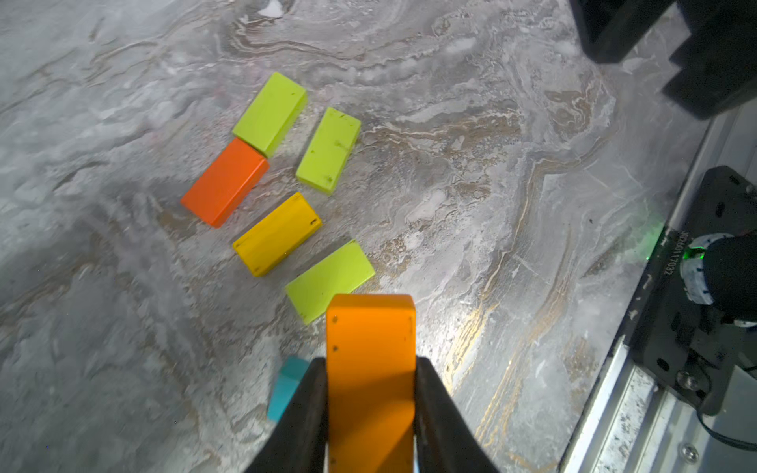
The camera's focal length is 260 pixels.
Side to side, the width of the yellow block at (x=277, y=233) is about 30 millimeters.
The true length of the yellow block at (x=277, y=233), not its pixel size, is 59 millimeters.
The direct distance between the orange block at (x=371, y=327) and the red-orange block at (x=225, y=182) works out to 166 millimeters.
Between the orange block at (x=371, y=327) and the teal block at (x=287, y=384), the greater distance from the camera belongs to the teal block.
